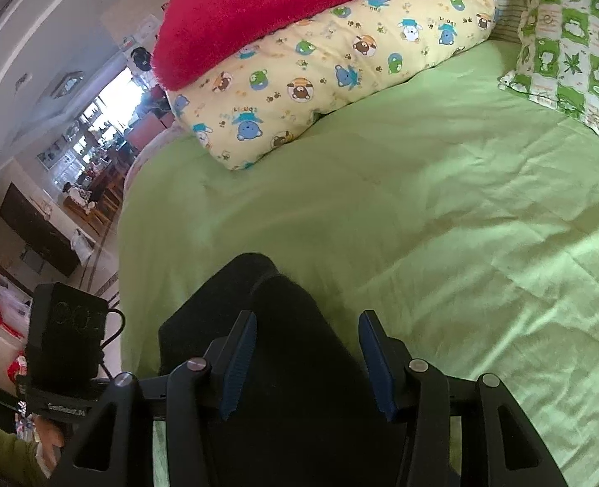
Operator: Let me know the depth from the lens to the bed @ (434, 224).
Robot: Close to 6.2in.
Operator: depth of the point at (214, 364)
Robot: It's 3.1in away.
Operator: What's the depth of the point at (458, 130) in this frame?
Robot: 7.5in.
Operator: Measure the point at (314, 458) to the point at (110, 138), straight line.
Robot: Best guess: 191.4in.
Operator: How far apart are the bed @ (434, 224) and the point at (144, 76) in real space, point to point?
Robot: Somewhere around 114.8in.
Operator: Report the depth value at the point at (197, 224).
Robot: 11.0in.
